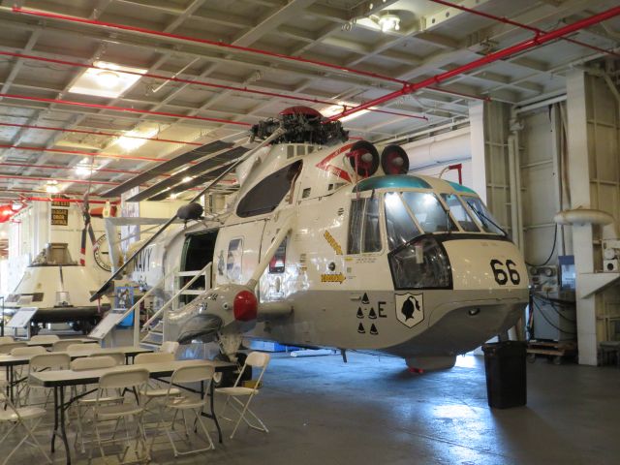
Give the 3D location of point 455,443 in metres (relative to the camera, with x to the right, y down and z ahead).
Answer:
(1.33, 1.93, 5.67)

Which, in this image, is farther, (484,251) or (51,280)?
(51,280)

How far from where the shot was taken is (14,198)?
24.6m

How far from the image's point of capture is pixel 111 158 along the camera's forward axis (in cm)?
1712

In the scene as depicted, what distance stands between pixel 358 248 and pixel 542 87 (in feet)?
24.7

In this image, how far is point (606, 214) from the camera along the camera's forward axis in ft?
35.1

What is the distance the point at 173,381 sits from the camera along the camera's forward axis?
5.23 meters

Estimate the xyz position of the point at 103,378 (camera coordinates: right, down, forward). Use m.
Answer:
(-1.65, 1.16, 4.96)

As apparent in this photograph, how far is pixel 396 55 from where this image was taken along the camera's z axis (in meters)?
10.5

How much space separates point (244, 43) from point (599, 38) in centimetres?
566

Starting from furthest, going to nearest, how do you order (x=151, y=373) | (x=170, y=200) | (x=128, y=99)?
(x=170, y=200)
(x=128, y=99)
(x=151, y=373)

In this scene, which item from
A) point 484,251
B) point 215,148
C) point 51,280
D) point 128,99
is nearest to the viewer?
point 484,251

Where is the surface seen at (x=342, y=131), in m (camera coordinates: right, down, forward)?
(0.52, -1.61, 9.88)

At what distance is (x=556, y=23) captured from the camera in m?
9.27

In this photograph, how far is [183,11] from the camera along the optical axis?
8.52 metres

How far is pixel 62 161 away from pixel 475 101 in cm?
1204

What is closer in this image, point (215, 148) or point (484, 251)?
point (484, 251)

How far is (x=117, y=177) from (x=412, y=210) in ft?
52.0

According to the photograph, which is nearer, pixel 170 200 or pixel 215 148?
pixel 215 148

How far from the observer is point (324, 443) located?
227 inches

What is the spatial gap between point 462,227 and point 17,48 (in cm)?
729

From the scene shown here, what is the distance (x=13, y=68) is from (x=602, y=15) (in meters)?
9.15

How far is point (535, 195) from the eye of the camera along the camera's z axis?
13.2m
